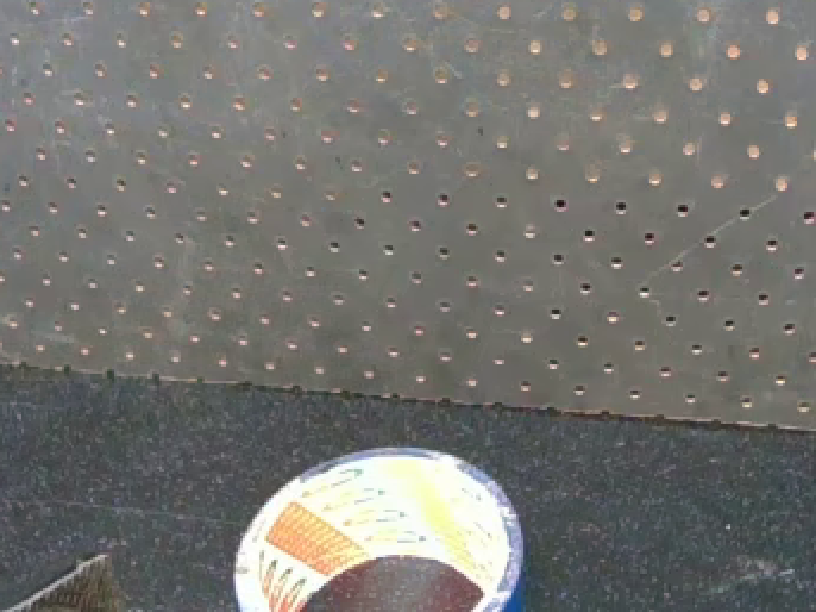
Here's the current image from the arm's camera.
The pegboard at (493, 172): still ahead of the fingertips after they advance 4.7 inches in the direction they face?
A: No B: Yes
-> B
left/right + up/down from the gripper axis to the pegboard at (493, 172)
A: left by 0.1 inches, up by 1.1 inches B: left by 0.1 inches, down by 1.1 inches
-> B
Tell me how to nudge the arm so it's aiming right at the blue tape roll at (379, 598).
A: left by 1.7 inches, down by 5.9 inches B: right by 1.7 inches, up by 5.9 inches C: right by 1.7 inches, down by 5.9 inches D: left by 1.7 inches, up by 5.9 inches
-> A
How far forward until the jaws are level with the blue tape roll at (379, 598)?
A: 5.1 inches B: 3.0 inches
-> A
